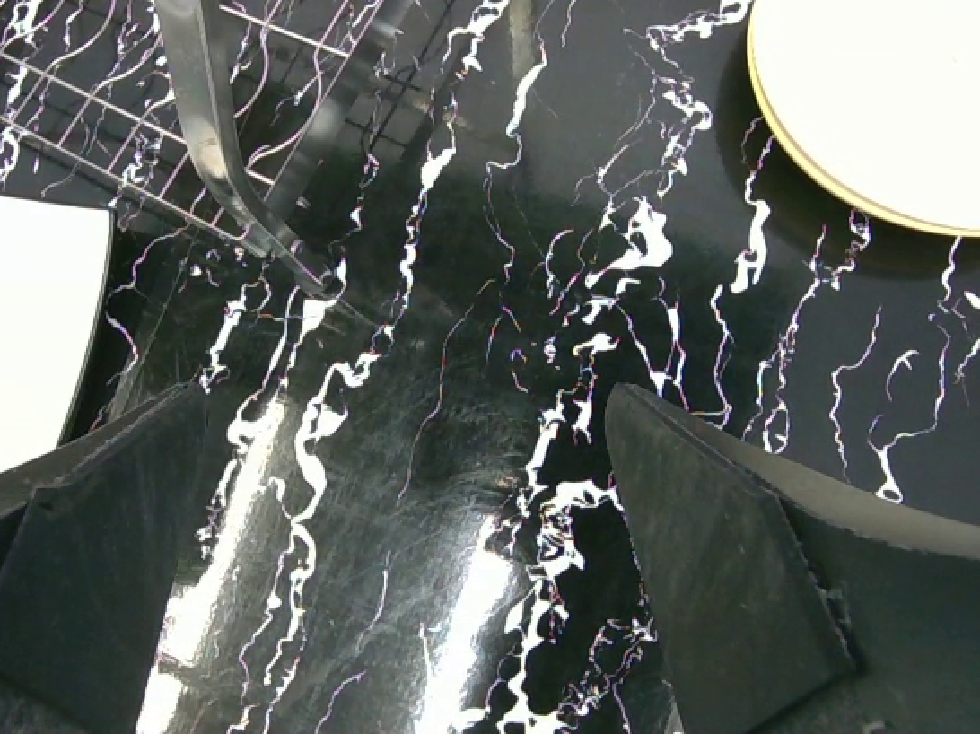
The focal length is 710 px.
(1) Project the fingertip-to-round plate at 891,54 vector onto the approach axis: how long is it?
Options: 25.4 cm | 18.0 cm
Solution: 25.4 cm
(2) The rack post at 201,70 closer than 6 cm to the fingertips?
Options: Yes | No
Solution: No
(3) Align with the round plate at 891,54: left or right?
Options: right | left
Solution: right
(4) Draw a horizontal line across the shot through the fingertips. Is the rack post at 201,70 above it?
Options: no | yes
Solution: yes
